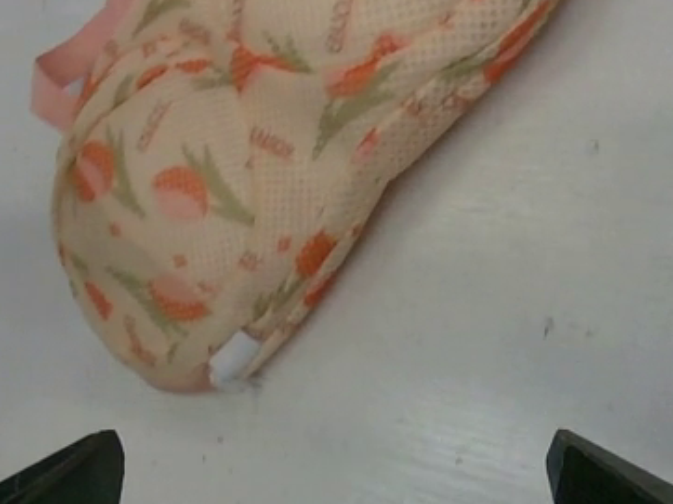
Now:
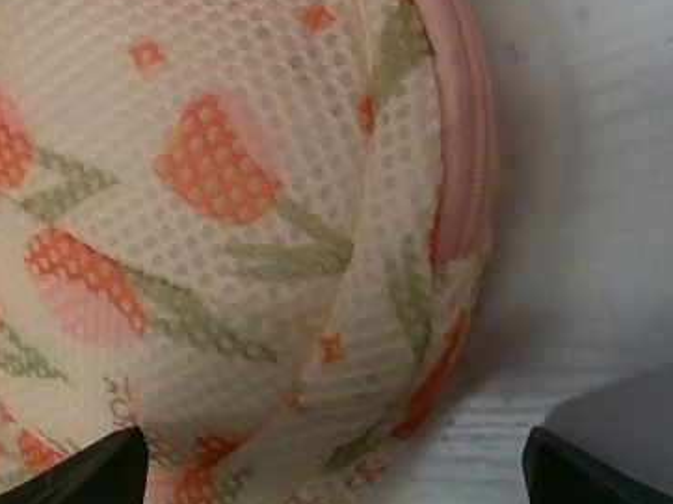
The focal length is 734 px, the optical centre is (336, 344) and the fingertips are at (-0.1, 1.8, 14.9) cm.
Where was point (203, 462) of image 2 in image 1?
[372, 57]
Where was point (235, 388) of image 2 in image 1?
[419, 4]
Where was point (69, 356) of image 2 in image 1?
out of view
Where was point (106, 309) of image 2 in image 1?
out of view
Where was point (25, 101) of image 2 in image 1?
out of view
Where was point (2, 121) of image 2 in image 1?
out of view
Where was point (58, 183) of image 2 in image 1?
out of view
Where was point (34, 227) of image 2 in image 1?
out of view
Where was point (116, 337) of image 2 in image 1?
out of view
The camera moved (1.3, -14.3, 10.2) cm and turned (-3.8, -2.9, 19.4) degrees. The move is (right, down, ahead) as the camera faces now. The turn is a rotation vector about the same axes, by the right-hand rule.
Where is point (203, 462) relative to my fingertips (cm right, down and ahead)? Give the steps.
Match in image 1: (372, 57)
Lens distortion: small
Without the rotation = (372, 57) rotated by (3.8, 2.9, -19.4) degrees = (301, -2)
Shift in y = -2 - 462 = -464 px
Pixels from centre = -2 - 344 = -346 px
Depth = (focal length · move down - pixels from centre · move ahead) / shift = (734 · (-14.3) - (-346) · 10.2) / (-464) = (-10496.2 - (-3529.2)) / (-464) = -6967 / (-464) = 15.0 cm
Right of the camera = (x - centre x) · depth / focal length = (203 - 336) · 15.0 / 734 = -2.7 cm
Down from the camera = (y - centre y) · depth / focal length = (462 - 344) · 15.0 / 734 = 2.4 cm
From the fingertips = (right, down, depth) - fingertips = (-2.7, 2.4, 15.0) - (-0.1, 1.8, 14.9) = (-2.6, 0.6, 0.1) cm
Between the fingers? maybe
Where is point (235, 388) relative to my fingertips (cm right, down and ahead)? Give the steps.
Match in image 1: (419, 4)
Lens distortion: small
Without the rotation = (419, 4) rotated by (3.8, 2.9, -19.4) degrees = (329, -72)
Shift in y = -72 - 388 = -460 px
Pixels from centre = -72 - 344 = -416 px
Depth = (focal length · move down - pixels from centre · move ahead) / shift = (734 · (-14.3) - (-416) · 10.2) / (-460) = (-10496.2 - (-4243.2)) / (-460) = -6253 / (-460) = 13.6 cm
Right of the camera = (x - centre x) · depth / focal length = (235 - 336) · 13.6 / 734 = -1.9 cm
Down from the camera = (y - centre y) · depth / focal length = (388 - 344) · 13.6 / 734 = 0.8 cm
From the fingertips = (right, down, depth) - fingertips = (-1.9, 0.8, 13.6) - (-0.1, 1.8, 14.9) = (-1.8, -1.0, -1.3) cm
Between the fingers? maybe
